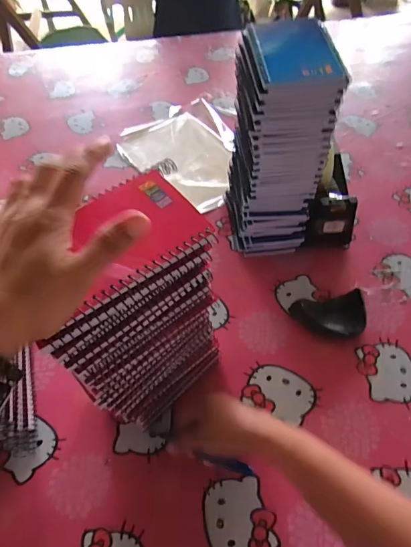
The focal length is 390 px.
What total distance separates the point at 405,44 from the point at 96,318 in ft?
3.784

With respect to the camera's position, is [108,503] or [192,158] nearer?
[108,503]

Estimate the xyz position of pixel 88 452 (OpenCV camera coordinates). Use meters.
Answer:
(-0.138, 0.210, 0.455)

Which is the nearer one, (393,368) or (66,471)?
(66,471)

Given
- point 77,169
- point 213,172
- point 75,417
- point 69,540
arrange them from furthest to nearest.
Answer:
point 213,172
point 75,417
point 69,540
point 77,169

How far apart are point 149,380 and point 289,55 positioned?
0.362 m

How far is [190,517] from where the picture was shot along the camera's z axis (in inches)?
16.33

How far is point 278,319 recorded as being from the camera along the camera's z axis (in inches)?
21.59

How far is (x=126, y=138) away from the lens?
789mm

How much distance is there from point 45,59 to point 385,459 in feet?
3.705

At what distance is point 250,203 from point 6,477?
441mm

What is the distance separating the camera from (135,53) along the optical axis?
1.001 metres

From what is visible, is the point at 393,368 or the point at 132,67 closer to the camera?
the point at 393,368

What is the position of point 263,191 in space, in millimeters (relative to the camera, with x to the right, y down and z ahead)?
(75, -107, 506)

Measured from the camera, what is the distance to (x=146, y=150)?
77.0cm

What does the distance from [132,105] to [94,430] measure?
68.9 cm

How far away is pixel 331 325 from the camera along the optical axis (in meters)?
0.519

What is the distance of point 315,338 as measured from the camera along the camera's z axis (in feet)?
1.700

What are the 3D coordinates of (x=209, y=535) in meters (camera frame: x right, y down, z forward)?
(0.004, 0.275, 0.406)

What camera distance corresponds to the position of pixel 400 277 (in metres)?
0.589

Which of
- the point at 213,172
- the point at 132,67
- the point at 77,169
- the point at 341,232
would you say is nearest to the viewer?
the point at 77,169

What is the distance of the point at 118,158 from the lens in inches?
29.78

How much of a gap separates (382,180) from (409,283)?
0.231 m
